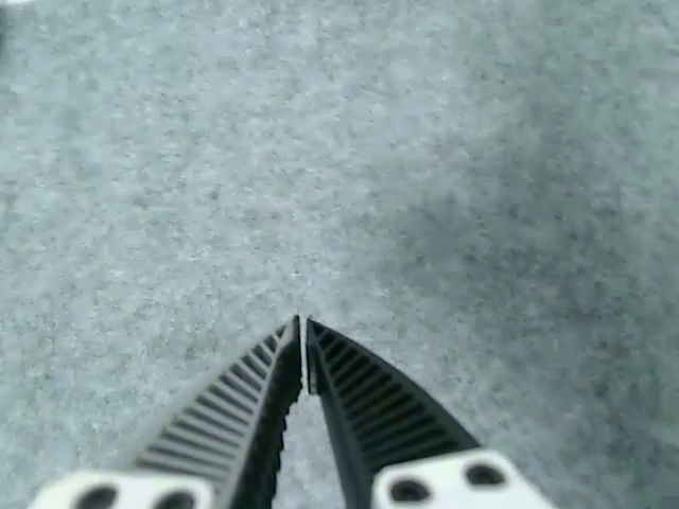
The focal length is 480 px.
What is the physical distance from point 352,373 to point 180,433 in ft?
0.121

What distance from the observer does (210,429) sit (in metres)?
0.087

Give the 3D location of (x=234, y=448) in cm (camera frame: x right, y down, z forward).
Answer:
(-1.6, 3.4, 8.4)

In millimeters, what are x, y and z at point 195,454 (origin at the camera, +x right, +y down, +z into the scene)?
(-23, 35, 82)

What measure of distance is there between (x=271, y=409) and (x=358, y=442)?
0.072ft

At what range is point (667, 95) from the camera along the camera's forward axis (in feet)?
0.670

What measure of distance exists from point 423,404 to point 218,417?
0.039m

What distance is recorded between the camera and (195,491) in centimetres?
7.1

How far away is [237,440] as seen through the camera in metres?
0.085

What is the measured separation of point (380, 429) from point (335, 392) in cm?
1.4

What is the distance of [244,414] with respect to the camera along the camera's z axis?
91 millimetres

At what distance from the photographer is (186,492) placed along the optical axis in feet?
0.232

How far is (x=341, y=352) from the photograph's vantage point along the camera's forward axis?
112 millimetres

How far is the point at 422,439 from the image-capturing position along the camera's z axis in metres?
0.086

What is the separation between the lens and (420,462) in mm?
79

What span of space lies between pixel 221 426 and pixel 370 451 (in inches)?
1.07

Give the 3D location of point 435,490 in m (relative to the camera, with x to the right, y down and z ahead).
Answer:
(0.016, 0.036, 0.073)
